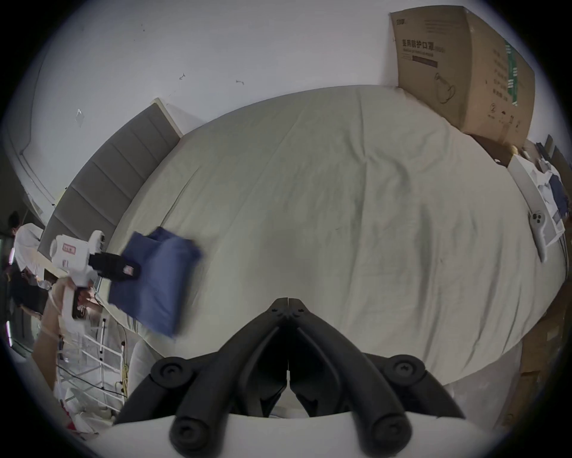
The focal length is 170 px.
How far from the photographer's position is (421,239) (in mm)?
194

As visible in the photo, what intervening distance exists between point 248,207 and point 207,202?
12.7 cm

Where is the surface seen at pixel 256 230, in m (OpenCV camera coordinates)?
(-0.050, 0.002, 0.284)

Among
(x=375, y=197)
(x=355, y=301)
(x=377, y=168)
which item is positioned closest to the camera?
(x=355, y=301)

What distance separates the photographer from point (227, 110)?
0.878 m

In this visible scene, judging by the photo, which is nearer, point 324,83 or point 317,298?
point 317,298

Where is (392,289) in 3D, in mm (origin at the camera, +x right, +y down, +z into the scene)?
(134, 75, 177)

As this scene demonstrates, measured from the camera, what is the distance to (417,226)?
0.206 meters

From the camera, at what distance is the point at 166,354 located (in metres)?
0.196

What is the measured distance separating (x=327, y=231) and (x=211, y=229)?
0.221 m

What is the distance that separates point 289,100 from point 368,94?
383 mm

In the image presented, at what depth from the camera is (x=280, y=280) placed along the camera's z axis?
0.226 meters

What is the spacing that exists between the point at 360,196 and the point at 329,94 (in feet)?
2.201

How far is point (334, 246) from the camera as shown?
0.759 feet

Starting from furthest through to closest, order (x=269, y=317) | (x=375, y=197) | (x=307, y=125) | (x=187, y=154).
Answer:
(x=187, y=154) → (x=307, y=125) → (x=375, y=197) → (x=269, y=317)

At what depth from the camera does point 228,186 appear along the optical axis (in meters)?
0.378

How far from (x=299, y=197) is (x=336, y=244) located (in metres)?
0.111

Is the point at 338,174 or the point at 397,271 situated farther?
the point at 338,174

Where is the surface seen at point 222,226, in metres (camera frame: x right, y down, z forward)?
(-0.123, -0.006, 0.313)

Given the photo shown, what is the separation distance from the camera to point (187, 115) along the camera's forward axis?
0.880 m

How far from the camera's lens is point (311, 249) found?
0.782 ft

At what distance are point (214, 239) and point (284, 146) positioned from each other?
28.9 cm

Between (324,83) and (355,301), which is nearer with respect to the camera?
(355,301)
